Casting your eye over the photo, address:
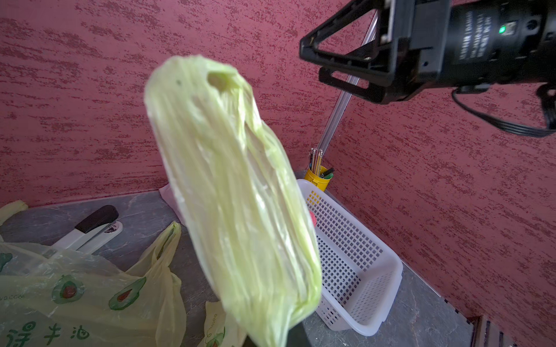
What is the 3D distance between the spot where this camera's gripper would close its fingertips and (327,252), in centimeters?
52.1

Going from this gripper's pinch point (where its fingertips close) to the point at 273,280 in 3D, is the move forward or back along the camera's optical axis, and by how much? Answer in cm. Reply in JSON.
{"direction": "back", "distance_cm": 2.6}

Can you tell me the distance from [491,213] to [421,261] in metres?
0.249

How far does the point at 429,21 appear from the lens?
0.130 m

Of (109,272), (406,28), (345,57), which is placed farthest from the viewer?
(109,272)

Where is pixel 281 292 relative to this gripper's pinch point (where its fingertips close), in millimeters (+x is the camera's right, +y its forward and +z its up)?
(2, -26, 11)

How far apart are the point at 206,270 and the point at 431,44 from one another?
183 millimetres

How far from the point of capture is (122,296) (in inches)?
12.43

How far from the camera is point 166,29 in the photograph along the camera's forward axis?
0.382 meters

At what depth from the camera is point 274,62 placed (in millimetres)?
555

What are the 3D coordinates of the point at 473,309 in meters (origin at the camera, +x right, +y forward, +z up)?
(0.598, 0.590, -0.391)

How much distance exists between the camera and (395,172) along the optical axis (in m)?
0.721

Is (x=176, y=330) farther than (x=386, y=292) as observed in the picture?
No

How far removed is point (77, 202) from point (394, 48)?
25.30 inches

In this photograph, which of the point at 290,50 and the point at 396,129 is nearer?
the point at 290,50

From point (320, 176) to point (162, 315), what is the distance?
1.926ft

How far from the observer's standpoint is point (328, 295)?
0.355m

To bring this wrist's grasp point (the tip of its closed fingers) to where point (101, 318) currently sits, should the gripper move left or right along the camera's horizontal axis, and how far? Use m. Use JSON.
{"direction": "left", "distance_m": 0.261}

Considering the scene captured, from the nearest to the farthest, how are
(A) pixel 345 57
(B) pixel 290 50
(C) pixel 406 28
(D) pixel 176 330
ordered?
(C) pixel 406 28 → (A) pixel 345 57 → (D) pixel 176 330 → (B) pixel 290 50

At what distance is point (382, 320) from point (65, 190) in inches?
27.85

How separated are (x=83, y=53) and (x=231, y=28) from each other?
11.06 inches

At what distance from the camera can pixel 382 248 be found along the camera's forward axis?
51.5cm

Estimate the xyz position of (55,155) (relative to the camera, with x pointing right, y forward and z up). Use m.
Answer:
(-0.449, 0.397, 0.033)

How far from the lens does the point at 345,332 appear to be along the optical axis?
0.413 meters

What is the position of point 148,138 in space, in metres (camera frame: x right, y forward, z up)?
(-0.313, 0.479, 0.076)

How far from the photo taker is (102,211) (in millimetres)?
386

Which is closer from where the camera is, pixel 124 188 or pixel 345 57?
pixel 345 57
